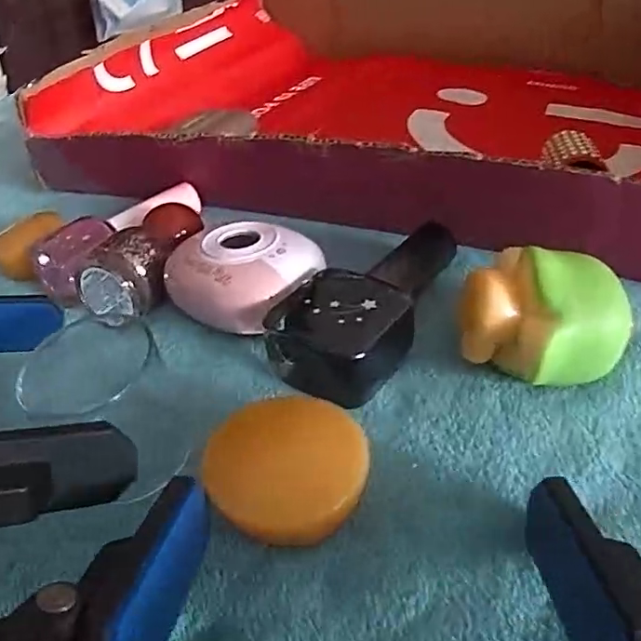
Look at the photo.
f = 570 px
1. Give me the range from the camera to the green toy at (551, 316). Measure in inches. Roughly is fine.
5in
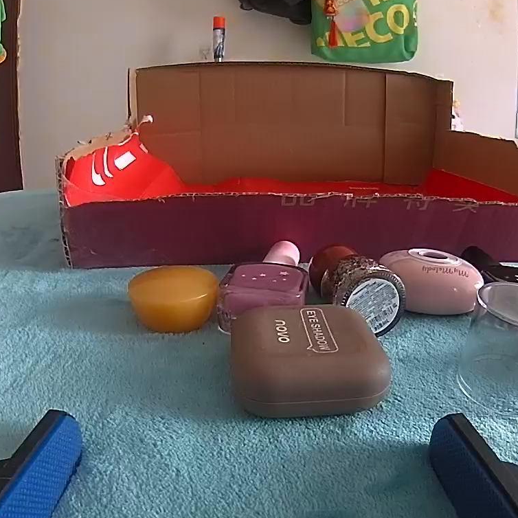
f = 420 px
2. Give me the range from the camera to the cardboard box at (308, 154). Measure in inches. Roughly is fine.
18in
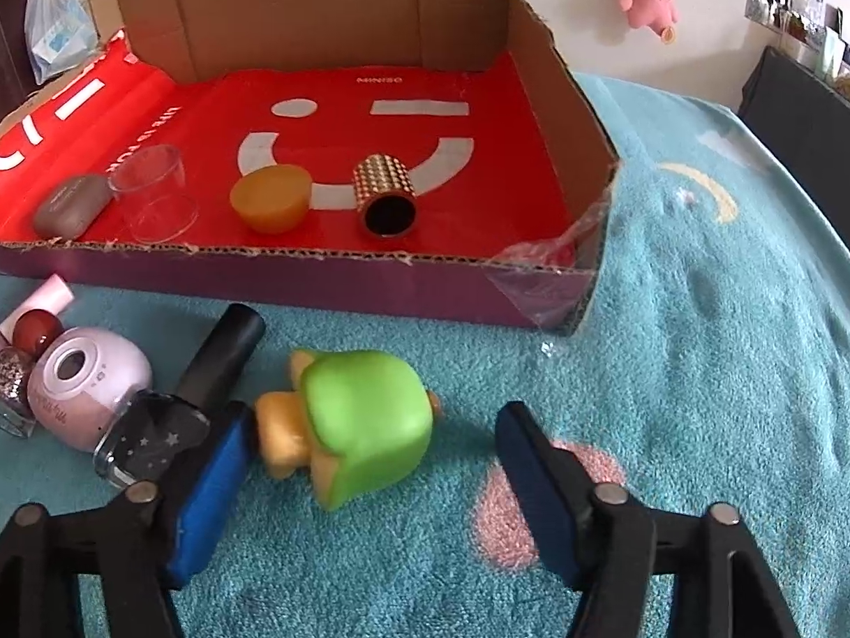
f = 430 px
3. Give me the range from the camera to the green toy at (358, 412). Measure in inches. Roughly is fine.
4in
